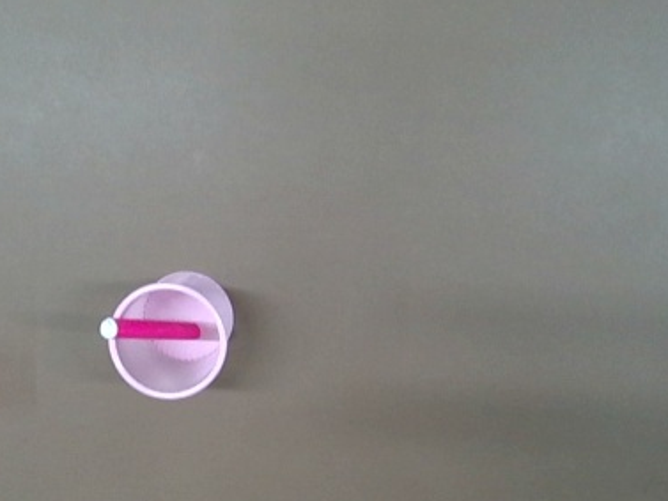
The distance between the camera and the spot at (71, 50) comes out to 58 cm.
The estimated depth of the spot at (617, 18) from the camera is 59 cm.
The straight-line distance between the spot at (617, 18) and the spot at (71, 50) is 45 cm.
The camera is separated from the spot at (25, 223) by 59 cm.
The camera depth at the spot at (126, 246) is 60 cm.
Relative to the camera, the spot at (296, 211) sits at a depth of 60 cm.
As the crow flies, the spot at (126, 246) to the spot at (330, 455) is 26 cm.
